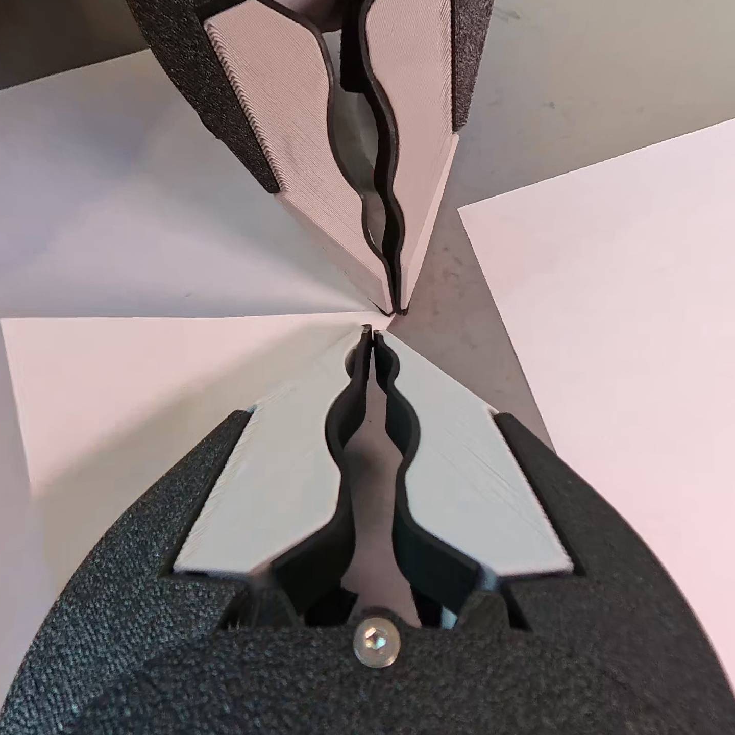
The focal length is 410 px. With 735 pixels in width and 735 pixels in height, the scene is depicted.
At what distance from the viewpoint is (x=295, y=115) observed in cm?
11.4

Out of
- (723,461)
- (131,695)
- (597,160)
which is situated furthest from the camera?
(597,160)

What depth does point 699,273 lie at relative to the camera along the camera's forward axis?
173 mm

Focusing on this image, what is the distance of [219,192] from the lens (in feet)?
0.60

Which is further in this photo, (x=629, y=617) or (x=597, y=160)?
(x=597, y=160)

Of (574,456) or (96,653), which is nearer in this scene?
(96,653)

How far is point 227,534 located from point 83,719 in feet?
0.09

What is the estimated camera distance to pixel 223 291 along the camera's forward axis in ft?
0.57

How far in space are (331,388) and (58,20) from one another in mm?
233

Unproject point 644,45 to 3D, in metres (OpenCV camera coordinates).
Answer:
(0.129, -0.149, 0.192)

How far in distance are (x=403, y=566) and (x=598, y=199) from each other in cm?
17.9

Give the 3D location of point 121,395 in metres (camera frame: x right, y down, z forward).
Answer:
(-0.099, 0.012, 0.168)

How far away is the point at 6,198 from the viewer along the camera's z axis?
0.18 metres

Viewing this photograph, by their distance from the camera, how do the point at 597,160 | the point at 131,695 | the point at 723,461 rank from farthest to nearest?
the point at 597,160, the point at 723,461, the point at 131,695

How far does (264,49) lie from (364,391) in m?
0.10

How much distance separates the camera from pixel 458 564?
2.53 inches

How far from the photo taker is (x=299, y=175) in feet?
0.40

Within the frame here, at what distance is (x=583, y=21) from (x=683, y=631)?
0.25 m

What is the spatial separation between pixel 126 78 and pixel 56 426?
0.517 ft

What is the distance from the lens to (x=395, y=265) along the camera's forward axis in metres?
0.15

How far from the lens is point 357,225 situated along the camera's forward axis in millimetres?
135

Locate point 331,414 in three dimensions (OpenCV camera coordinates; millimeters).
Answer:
(-8, 11, 96)

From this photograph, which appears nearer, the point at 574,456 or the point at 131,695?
the point at 131,695
